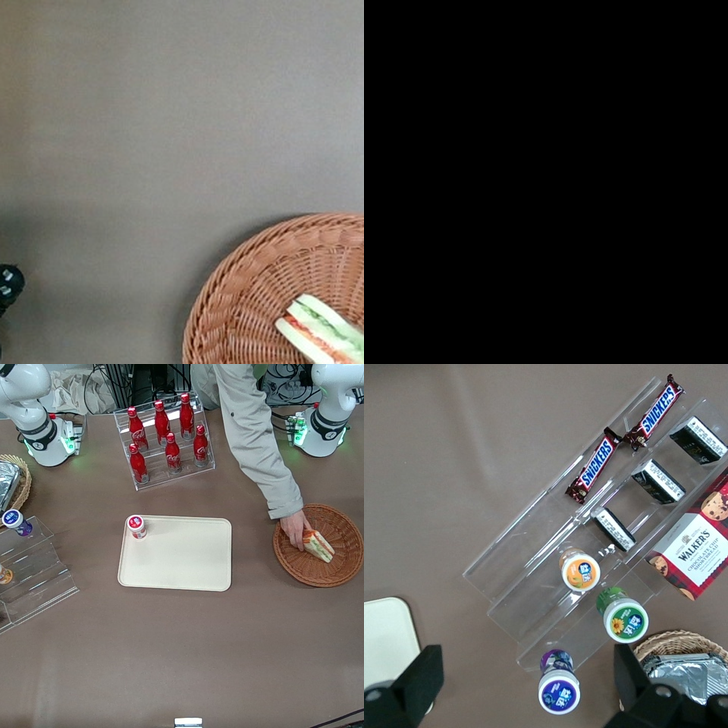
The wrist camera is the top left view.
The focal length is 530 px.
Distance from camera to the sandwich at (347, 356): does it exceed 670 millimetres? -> no
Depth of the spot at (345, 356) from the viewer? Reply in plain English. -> From the lens, the spot at (345, 356) is about 449 millimetres away.
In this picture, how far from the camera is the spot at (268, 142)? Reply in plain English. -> Seen from the camera, the spot at (268, 142) lies at a depth of 529 millimetres.
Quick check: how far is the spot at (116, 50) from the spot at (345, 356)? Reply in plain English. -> A string stretched from the spot at (116, 50) to the spot at (345, 356) would measure 367 millimetres.
